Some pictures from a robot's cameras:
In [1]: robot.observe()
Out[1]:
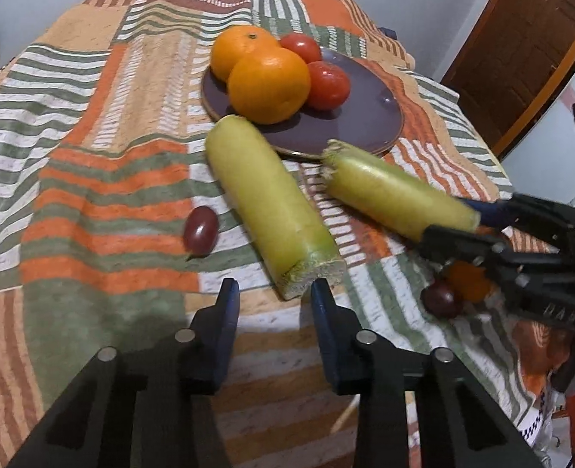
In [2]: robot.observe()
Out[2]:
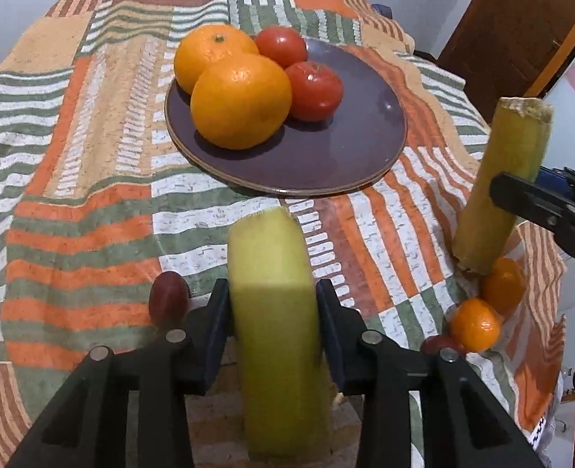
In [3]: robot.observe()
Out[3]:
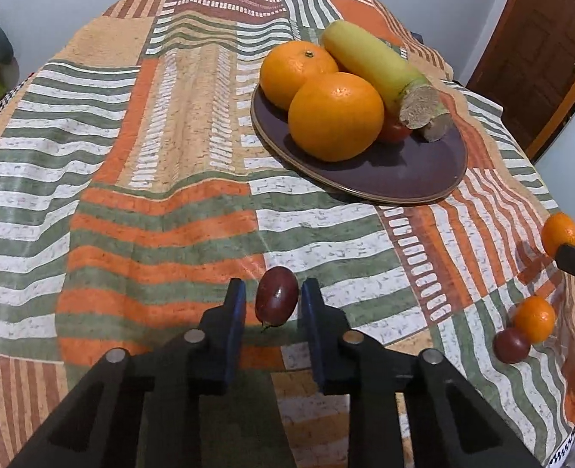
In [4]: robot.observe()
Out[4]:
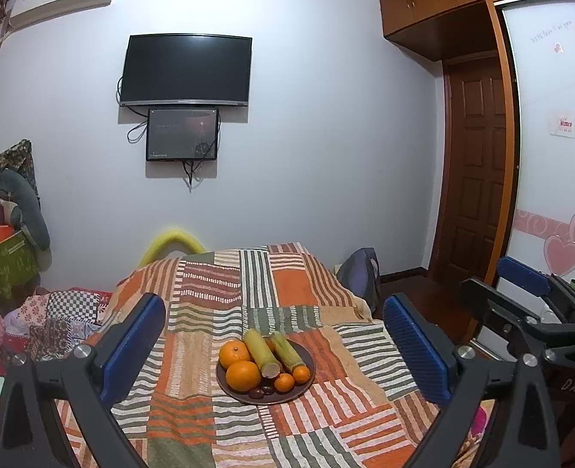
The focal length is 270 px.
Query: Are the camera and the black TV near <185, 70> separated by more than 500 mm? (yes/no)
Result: yes
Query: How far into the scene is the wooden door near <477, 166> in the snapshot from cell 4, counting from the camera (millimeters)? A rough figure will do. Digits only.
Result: 1644
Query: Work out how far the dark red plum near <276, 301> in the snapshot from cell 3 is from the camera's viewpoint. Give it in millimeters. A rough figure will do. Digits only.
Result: 113
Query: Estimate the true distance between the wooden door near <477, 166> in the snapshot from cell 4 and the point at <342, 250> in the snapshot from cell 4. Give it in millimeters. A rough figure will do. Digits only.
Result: 1300
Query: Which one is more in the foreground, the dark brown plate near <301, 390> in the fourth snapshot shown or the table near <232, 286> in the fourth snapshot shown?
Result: dark brown plate
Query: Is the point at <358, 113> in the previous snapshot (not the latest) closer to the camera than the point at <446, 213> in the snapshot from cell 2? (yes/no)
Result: yes
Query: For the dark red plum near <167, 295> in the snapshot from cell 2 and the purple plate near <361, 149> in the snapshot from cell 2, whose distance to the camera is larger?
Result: purple plate
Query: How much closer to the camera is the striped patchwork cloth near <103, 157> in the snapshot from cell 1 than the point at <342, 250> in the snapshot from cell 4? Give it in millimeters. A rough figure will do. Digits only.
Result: 1742
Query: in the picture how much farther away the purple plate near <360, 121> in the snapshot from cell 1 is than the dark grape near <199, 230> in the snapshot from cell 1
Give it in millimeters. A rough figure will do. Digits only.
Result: 93
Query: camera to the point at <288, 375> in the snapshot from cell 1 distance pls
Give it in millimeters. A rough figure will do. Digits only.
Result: 103
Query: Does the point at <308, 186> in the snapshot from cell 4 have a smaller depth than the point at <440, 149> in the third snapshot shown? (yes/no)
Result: no
